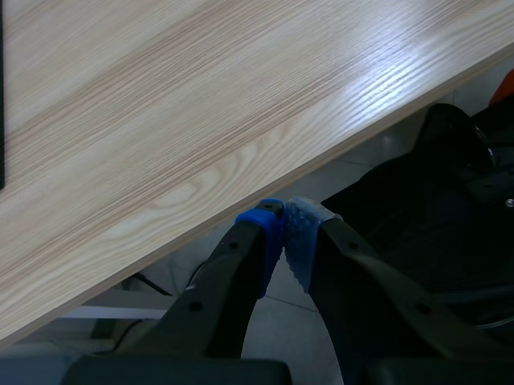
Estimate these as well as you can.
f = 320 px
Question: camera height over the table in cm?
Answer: 18.9 cm

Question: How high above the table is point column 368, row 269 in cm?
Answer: 10.8 cm

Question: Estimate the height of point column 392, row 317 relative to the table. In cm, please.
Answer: 11.5 cm

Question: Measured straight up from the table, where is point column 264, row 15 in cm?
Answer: 0.0 cm

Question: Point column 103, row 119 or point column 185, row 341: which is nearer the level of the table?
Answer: Point column 103, row 119

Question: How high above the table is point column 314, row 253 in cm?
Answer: 8.8 cm

